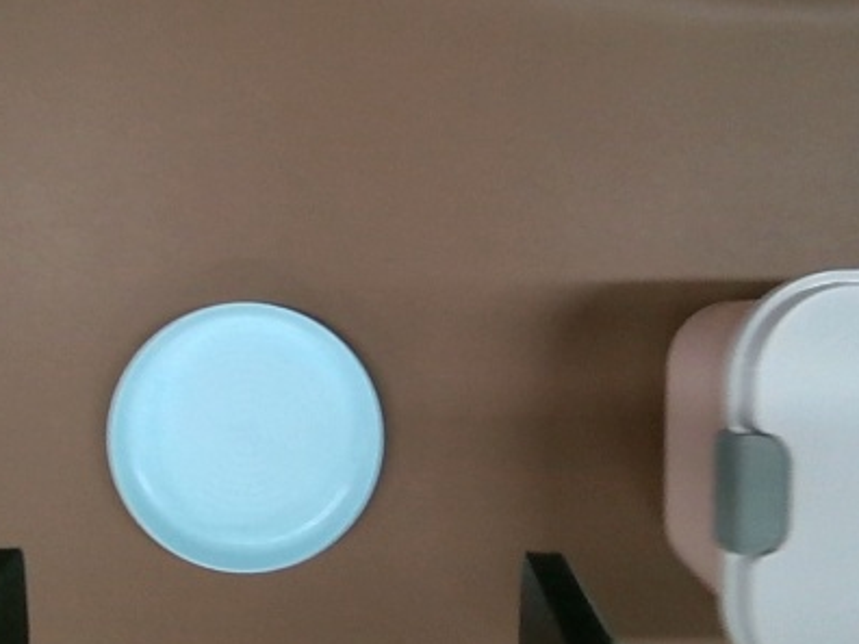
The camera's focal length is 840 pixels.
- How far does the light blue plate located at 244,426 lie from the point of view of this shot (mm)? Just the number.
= 589
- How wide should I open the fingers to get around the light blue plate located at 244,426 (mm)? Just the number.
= 189
